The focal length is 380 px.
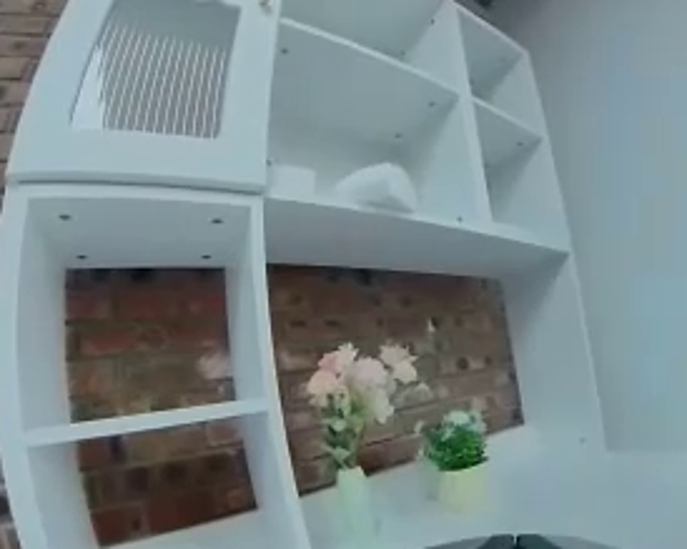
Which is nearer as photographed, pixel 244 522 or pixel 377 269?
pixel 244 522

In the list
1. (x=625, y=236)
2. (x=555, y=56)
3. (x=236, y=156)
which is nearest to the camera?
(x=236, y=156)

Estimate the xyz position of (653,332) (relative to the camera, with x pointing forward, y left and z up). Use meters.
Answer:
(0.775, -0.808, -0.127)

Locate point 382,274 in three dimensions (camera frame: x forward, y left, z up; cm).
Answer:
(94.2, -9.1, 0.1)

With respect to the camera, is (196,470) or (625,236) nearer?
(196,470)

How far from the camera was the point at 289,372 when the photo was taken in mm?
780

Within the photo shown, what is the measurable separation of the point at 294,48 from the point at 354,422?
626 mm

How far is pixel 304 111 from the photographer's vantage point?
83.7 centimetres

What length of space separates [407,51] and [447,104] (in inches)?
11.66

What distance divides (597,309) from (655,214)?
33.0 cm

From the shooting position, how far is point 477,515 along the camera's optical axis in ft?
1.73

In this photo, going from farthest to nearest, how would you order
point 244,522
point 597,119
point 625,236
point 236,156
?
1. point 597,119
2. point 625,236
3. point 244,522
4. point 236,156

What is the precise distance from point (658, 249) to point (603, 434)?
547 millimetres

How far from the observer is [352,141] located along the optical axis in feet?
3.04

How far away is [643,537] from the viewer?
285 millimetres

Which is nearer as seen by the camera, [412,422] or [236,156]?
[236,156]

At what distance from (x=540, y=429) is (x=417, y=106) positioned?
852 millimetres

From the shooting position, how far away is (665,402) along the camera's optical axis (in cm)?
71.1

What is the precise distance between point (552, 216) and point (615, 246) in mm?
270

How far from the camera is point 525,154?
3.078 feet

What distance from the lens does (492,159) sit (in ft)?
3.25

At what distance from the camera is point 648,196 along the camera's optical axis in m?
0.84

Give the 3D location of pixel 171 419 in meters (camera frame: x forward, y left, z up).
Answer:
(0.397, 0.186, -0.139)
